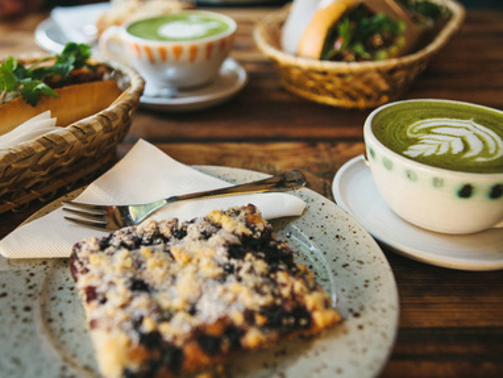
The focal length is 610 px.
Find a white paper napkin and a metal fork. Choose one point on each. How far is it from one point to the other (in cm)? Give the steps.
White paper napkin: at (133, 190), depth: about 45.2 cm
Metal fork: at (145, 210), depth: about 43.1 cm
Difference across the image: about 1.7 cm
Depth difference = 45.2 - 43.1 = 2.1 cm
Distance = sqrt(difference across the image^2 + depth difference^2) = sqrt(1.7^2 + 2.1^2) = 2.7 cm
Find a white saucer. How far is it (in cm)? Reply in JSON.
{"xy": [199, 94], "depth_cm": 61.2}
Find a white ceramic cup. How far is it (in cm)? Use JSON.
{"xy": [171, 53], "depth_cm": 58.1}
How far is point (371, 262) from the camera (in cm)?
37.8
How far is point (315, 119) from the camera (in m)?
0.581
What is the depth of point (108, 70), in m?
0.540
